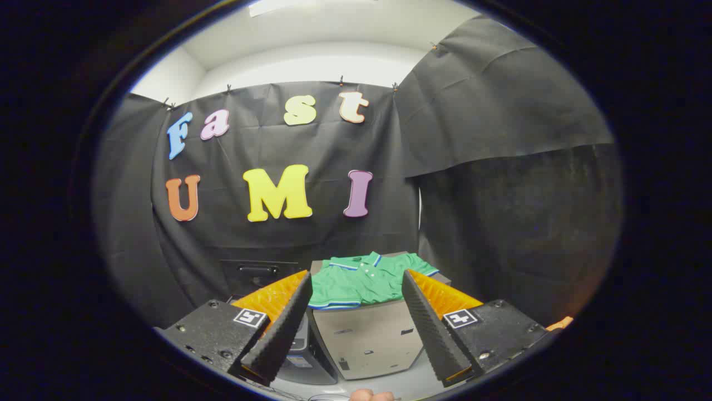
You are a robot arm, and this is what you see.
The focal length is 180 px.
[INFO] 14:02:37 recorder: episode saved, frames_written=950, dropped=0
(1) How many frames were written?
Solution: The log says 950 frames were written.
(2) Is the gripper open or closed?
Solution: The gripper is open.
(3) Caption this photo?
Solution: A gripper faces a polo shirt laid on a box, with colourful letters on a black curtain behind.
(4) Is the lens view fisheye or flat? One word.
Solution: Fisheye
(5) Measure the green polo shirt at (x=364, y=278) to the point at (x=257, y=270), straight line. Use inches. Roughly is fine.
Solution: Around 18 in
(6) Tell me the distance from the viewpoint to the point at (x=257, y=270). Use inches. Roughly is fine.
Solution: Around 23 in
